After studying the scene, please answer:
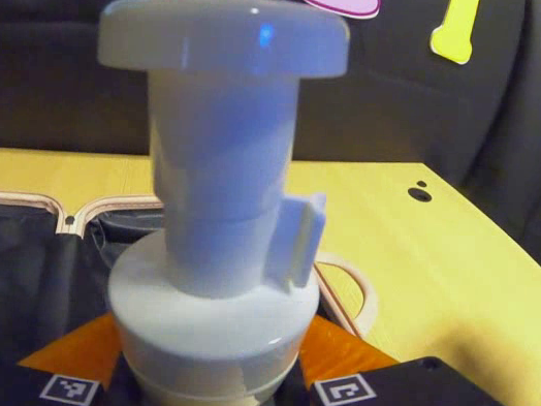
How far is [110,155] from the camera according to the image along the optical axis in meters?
0.504

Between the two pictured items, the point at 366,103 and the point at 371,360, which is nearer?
the point at 371,360

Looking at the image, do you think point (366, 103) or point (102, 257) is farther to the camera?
point (366, 103)

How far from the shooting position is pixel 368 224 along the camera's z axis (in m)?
0.534

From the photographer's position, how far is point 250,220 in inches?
2.51

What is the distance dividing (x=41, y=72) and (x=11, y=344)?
38.3 cm

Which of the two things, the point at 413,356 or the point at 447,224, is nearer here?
the point at 413,356

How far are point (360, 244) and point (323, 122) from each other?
0.252 metres

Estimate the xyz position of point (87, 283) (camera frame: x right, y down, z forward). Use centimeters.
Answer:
(-16.0, 9.0, 26.0)

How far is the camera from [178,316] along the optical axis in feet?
0.230

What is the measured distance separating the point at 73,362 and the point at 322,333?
88 millimetres

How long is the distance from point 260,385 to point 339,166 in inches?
24.63

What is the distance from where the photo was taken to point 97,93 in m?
0.393

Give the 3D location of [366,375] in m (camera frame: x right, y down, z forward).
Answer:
(0.031, 0.059, 0.085)

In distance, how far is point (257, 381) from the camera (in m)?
0.078

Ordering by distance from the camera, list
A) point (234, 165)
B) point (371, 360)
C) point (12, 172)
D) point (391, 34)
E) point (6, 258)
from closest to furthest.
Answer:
point (234, 165) → point (371, 360) → point (6, 258) → point (12, 172) → point (391, 34)

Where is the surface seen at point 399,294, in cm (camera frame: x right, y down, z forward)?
(17.6, 14.4, 41.2)

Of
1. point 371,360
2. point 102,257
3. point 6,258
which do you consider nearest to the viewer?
point 371,360

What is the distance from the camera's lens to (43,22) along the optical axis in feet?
0.898

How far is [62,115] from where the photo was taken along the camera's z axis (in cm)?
40.3

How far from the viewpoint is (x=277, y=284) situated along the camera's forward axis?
3.20 inches

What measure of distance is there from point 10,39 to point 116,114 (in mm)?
204
